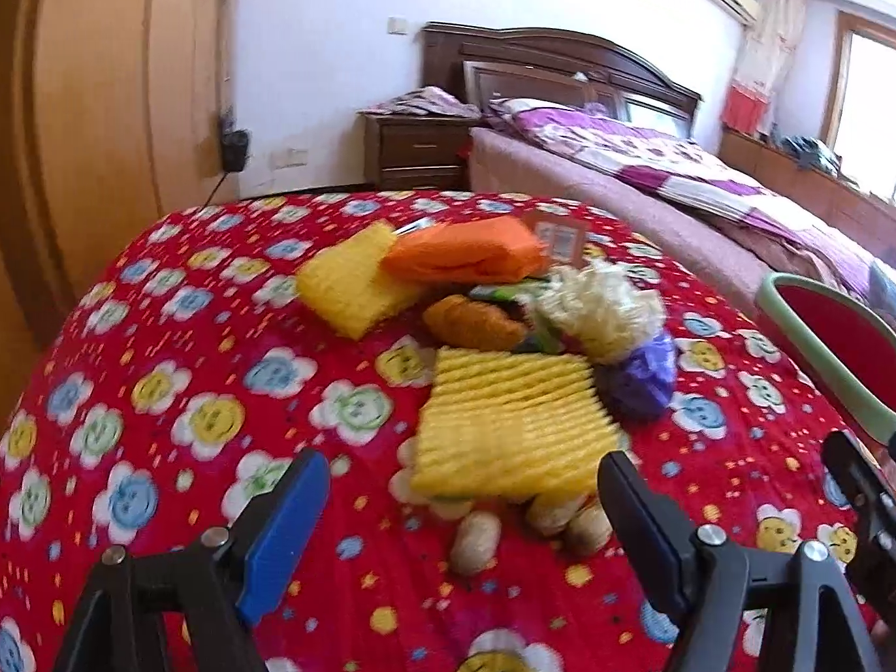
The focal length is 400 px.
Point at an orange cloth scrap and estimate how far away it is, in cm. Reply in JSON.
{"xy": [494, 249], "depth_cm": 21.1}
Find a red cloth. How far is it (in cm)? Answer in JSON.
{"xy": [744, 107], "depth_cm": 227.5}
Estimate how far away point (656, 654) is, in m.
0.098
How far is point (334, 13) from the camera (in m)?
1.289
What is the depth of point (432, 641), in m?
0.104
